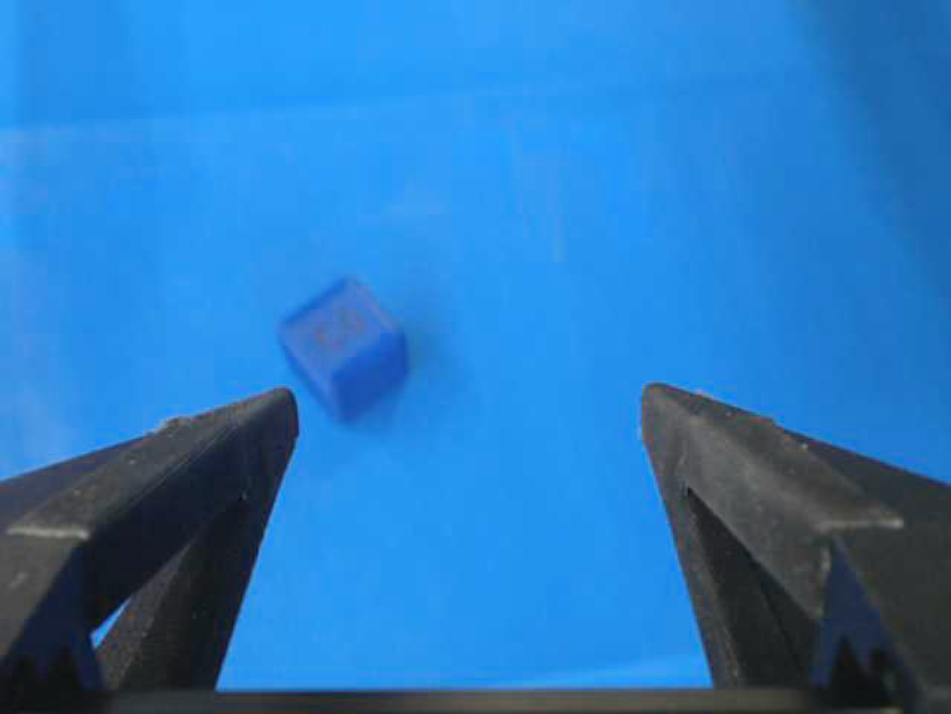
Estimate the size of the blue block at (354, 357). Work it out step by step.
Physical size ≈ 4.9 cm
Edge pixels: (312, 302), (382, 393)
Apparent size = sqrt((382 - 312)^2 + (393 - 302)^2) = 115 px
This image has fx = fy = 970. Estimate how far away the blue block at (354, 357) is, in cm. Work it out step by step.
Depth = focal length * physical size / apparent size = 970 * 4.9 / 115 = 41.3 cm
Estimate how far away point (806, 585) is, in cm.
9.9
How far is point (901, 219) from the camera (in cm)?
46.3
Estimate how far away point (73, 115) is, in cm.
47.2
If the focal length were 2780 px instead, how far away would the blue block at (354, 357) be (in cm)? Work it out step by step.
Depth = focal length * physical size / apparent size = 2780 * 4.9 / 115 = 118.5 cm
